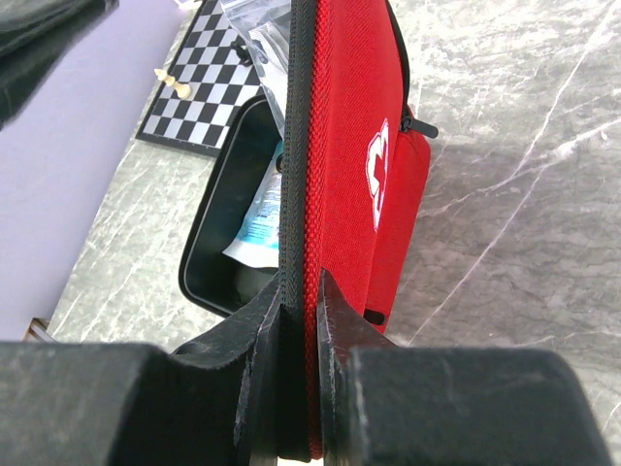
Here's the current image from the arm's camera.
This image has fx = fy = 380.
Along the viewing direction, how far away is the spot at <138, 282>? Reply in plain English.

Close to 600 millimetres.

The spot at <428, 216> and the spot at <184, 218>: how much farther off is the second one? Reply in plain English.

The spot at <184, 218> is 196 millimetres farther back.

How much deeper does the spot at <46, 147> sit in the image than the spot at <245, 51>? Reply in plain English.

Something like 91 millimetres.

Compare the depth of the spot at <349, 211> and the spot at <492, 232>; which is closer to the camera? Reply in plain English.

That's the spot at <349, 211>.

